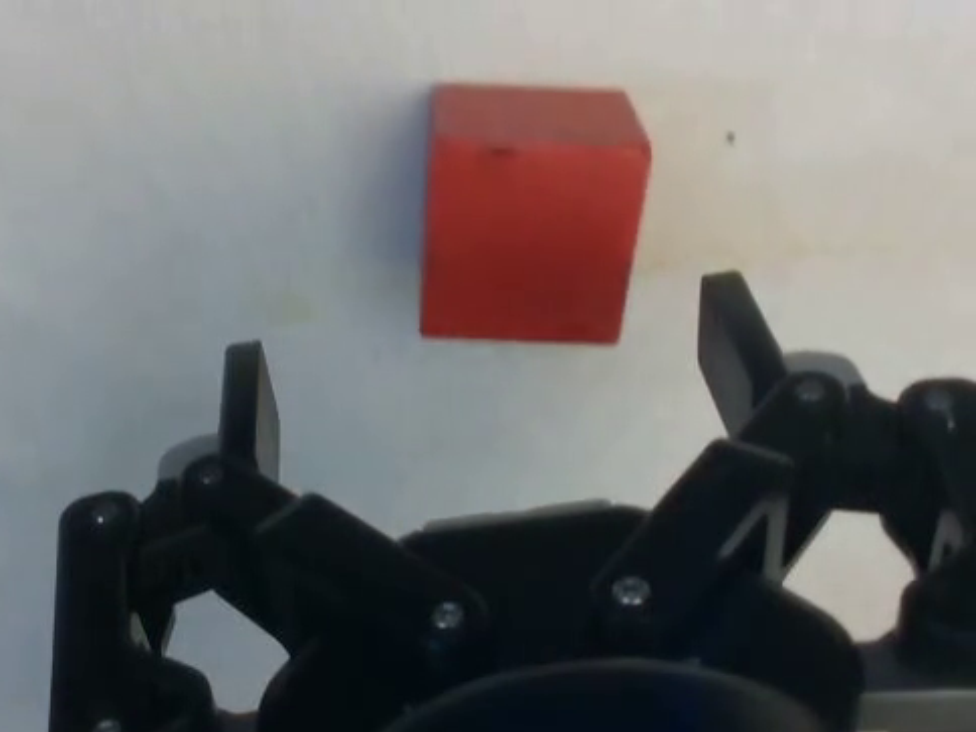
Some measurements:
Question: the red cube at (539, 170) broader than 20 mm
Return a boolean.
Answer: true

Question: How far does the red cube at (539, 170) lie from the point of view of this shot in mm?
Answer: approx. 274 mm

